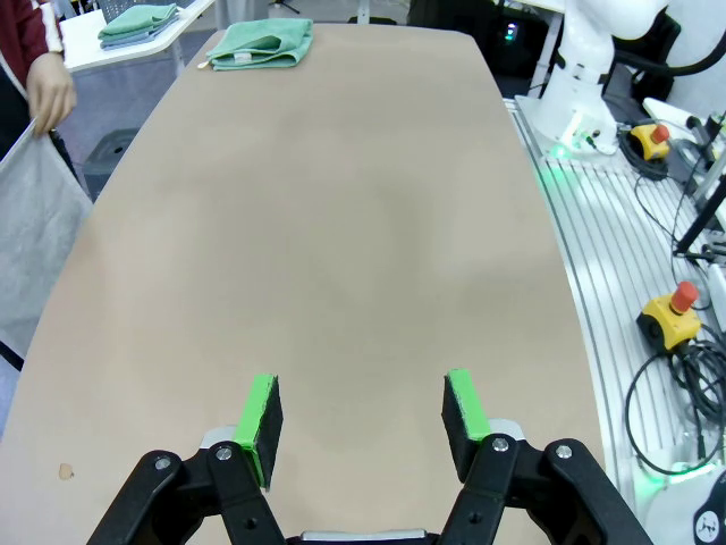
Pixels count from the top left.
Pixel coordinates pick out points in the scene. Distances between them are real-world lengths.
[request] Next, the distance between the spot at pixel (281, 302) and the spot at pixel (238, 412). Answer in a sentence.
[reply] The Euclidean distance from the spot at pixel (281, 302) to the spot at pixel (238, 412) measures 11.6 centimetres.
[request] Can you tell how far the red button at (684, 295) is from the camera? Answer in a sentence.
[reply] The estimated depth of the red button at (684, 295) from the camera is 46.7 centimetres.
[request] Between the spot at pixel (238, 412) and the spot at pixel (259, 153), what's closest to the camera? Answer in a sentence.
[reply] Depth-wise, of the spot at pixel (238, 412) and the spot at pixel (259, 153), the nearer is the spot at pixel (238, 412).
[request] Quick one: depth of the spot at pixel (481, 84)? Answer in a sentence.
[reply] Seen from the camera, the spot at pixel (481, 84) lies at a depth of 66.5 centimetres.
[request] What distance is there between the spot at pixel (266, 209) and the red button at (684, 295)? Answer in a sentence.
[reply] distance from the spot at pixel (266, 209) to the red button at (684, 295) is roughly 58.8 centimetres
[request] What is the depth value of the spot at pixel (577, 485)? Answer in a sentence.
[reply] From where the picture was taken, the spot at pixel (577, 485) is about 8.0 centimetres away.
